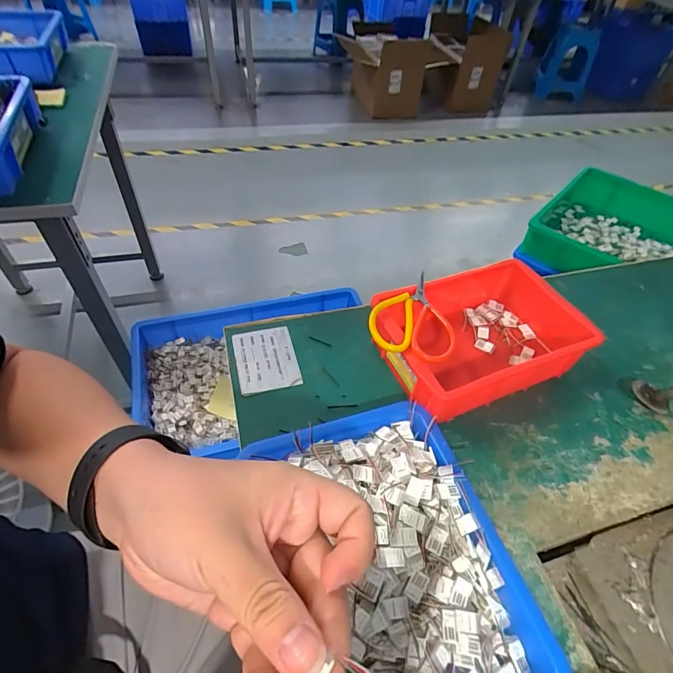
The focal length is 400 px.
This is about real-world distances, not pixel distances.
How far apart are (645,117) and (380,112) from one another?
129.5cm

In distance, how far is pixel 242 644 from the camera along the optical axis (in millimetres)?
186

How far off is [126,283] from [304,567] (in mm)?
1385

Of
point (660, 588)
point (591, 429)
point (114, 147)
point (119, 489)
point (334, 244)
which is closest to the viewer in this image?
point (119, 489)

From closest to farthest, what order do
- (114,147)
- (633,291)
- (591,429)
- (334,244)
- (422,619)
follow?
(422,619) < (591,429) < (633,291) < (114,147) < (334,244)

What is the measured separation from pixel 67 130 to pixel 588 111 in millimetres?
2477

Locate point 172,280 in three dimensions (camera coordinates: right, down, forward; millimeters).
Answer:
(-614, -208, 1509)

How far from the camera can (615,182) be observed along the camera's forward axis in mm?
730

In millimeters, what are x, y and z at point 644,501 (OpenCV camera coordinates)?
(260, 139, 340)

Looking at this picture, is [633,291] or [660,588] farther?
[633,291]

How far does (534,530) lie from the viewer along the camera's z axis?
0.322 m

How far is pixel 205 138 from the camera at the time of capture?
1637mm

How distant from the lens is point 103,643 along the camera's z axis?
15.05 inches

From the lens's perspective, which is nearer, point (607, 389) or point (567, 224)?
point (607, 389)

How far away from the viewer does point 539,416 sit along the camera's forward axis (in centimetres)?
38.9

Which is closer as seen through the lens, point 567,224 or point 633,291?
point 633,291

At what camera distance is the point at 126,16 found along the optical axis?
5.271 feet

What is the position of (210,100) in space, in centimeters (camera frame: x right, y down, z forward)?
(-50.3, -94.3, 161.2)

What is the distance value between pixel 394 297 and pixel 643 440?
0.268 metres

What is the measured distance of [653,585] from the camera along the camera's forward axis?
0.300m

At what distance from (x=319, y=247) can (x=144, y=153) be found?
748 mm

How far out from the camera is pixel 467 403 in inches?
14.32

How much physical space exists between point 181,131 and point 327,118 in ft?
2.102
